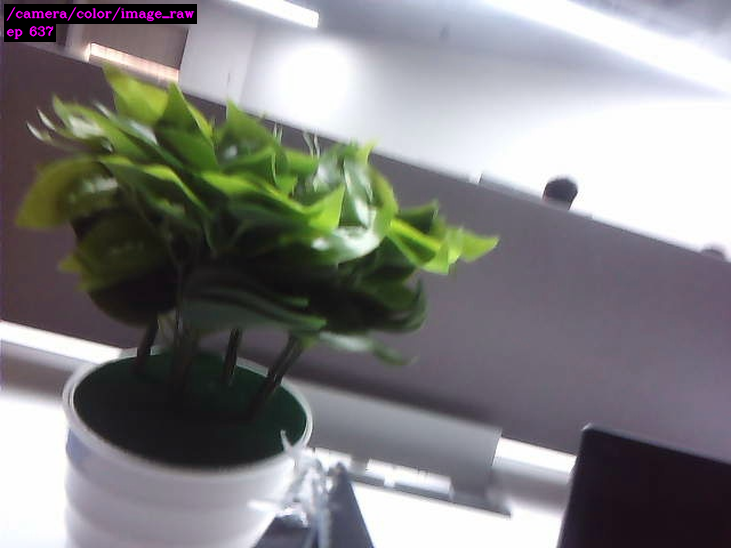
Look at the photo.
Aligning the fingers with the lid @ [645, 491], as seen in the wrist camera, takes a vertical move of 162 millimetres down.
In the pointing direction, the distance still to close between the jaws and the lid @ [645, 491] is 129 millimetres.
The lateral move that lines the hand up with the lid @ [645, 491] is 156 millimetres to the right.
